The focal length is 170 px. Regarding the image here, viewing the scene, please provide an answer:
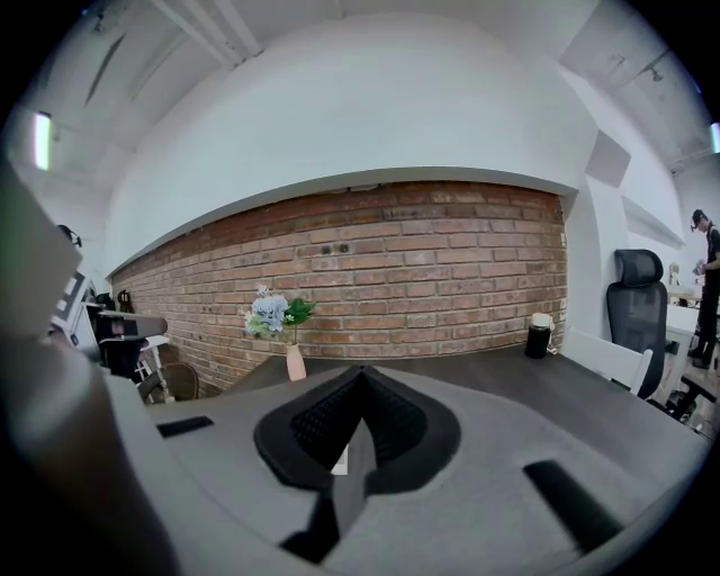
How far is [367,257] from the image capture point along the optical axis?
62.9 centimetres

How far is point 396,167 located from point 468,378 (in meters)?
0.691

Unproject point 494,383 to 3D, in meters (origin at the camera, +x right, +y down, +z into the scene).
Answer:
(0.391, 0.297, 0.379)

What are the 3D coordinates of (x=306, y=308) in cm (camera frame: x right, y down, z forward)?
(-17.0, 8.3, 51.0)

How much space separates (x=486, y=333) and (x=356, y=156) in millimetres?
808

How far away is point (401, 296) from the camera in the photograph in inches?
24.40

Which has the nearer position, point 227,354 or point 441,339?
point 441,339

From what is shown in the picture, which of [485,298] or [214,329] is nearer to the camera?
[485,298]

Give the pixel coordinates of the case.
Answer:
(339, 456)

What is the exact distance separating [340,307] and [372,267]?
7.92 inches

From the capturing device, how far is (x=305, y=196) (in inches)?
25.45

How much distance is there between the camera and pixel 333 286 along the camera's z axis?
2.142ft

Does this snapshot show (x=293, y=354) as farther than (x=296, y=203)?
No

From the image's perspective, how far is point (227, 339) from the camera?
74.7 centimetres

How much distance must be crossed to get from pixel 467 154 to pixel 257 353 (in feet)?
3.907

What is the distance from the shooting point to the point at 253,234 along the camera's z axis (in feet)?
2.267

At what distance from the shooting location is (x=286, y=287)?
68.1 centimetres

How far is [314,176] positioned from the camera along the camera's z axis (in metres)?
0.495
